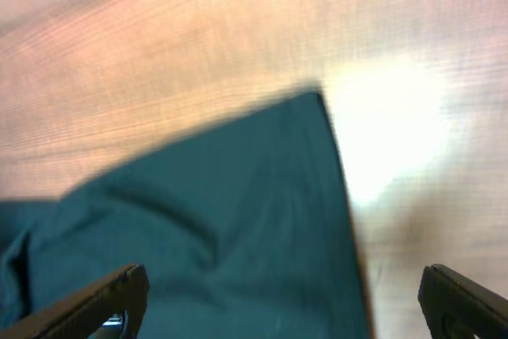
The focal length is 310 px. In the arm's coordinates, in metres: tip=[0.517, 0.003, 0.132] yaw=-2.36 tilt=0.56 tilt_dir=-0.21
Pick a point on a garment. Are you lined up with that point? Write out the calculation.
Garment: at (220, 211)
Where the gripper would land: (344, 221)
Gap right in the image ~ -0.105 m
Gap up in the image ~ 0.003 m
Image right, in the arm's axes = (cos(yaw), sin(yaw)) = (cos(-2.36), sin(-2.36)) = (-0.710, -0.704)
Image up, in the arm's axes = (-sin(yaw), cos(yaw)) = (0.704, -0.710)
Move = gap right * image right + gap up * image up = -0.105 * (-0.710, -0.704) + 0.003 * (0.704, -0.710) = (0.077, 0.072) m
Goal = tip + move = (0.517, 0.003) + (0.077, 0.072) = (0.594, 0.075) m
Length of the move = sqrt(0.077**2 + 0.072**2) = 0.105 m
Lined up (within 0.02 m)? 0.105 >= 0.02, so no
